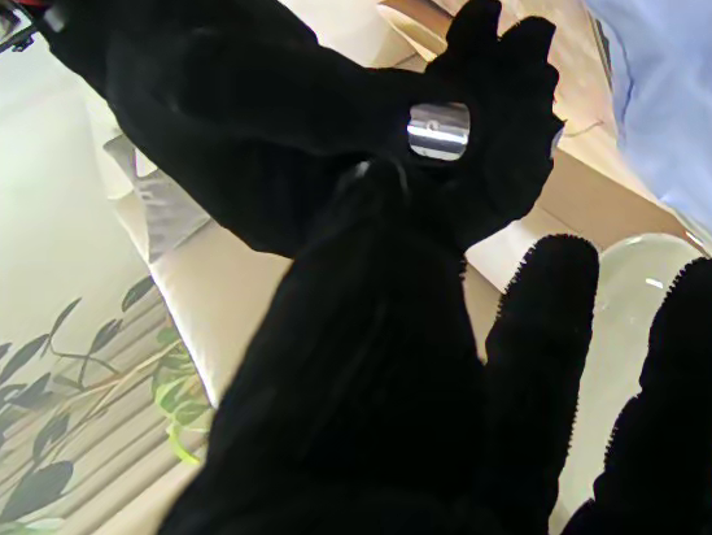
**Does the spot at (323, 352) or the spot at (70, 362) sit farther from the camera?**
spot at (70, 362)

**Between the spot at (691, 7) and the spot at (142, 470), which is nearer the lens?**
spot at (691, 7)

**Depth estimate for the spot at (340, 69), please. I need it in centimetres.**
17.3

**I'm trying to tell which is farther from the camera, the spot at (109, 322) or the spot at (127, 492).**
spot at (109, 322)

**what's the real distance the spot at (142, 470) to the spot at (340, 69)
I need it in centimetres.**
45.3

**What is the Euclidean distance between the spot at (70, 362) and the spot at (127, 492), in centimetres?**
15.4

**Checking: how far is the spot at (323, 352) from the spot at (691, 7), in centimetres?**
19.0

